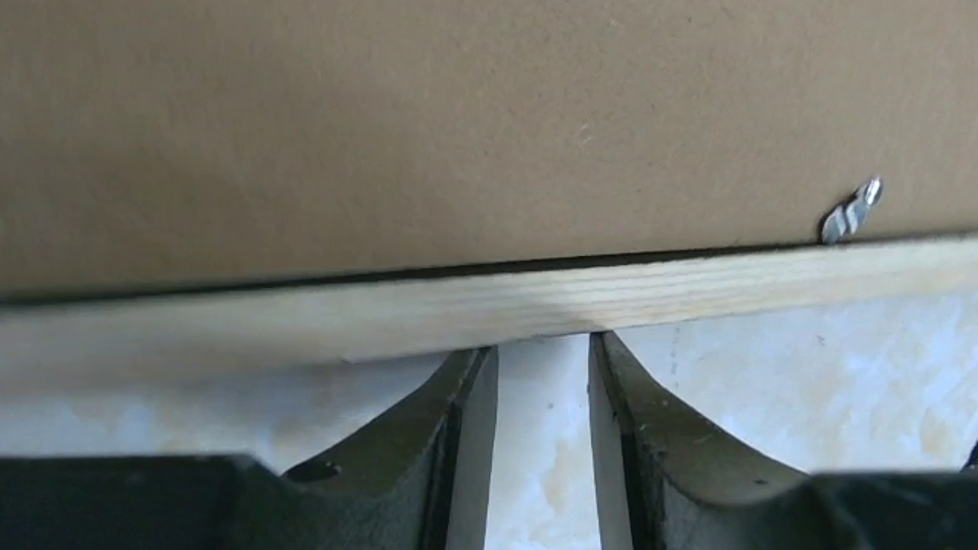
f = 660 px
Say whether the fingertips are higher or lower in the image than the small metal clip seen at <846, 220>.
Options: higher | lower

lower

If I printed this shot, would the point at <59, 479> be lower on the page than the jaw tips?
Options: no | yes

yes

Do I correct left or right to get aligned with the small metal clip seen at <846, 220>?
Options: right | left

right

